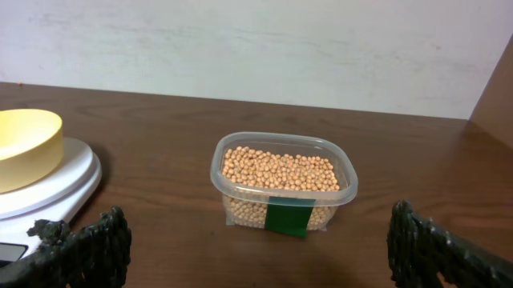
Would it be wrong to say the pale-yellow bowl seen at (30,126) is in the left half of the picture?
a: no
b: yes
a
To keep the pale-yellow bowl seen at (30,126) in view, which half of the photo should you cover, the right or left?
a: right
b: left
a
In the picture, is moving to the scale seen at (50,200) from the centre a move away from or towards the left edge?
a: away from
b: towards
b
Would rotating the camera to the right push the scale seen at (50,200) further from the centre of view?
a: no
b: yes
b
